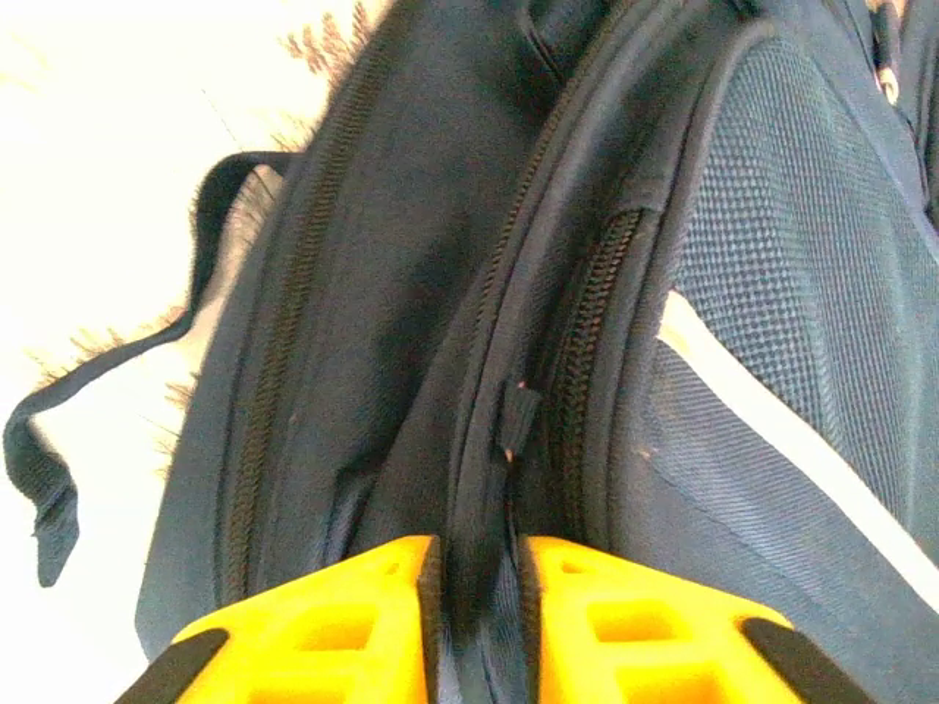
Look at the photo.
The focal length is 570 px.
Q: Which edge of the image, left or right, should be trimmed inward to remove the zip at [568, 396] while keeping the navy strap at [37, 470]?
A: right
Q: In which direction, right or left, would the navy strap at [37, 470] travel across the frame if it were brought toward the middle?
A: right
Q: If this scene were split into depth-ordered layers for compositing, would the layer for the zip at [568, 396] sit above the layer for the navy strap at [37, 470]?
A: yes
